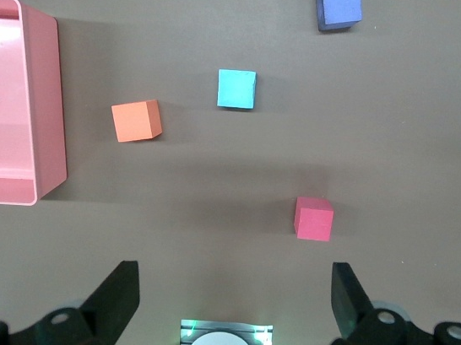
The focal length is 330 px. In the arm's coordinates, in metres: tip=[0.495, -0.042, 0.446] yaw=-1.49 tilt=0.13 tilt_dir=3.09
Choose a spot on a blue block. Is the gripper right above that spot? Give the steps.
Blue block: pixel (235, 83)
Where the gripper would land: (256, 126)
Gap right in the picture ≈ -0.031 m
Gap up in the picture ≈ 0.080 m
Picture right, in the arm's axes = (cos(yaw), sin(yaw)) = (cos(-1.49), sin(-1.49)) = (0.081, -0.997)
Picture up, in the arm's axes = (-sin(yaw), cos(yaw)) = (0.997, 0.081)
Move = gap right * picture right + gap up * picture up = -0.031 * (0.081, -0.997) + 0.080 * (0.997, 0.081) = (0.077, 0.037) m
Goal = tip + move = (0.495, -0.042) + (0.077, 0.037) = (0.572, -0.005) m
Length of the move = sqrt(0.077^2 + 0.037^2) = 0.085 m
Lined up (within 0.02 m)? 0.085 >= 0.02, so no
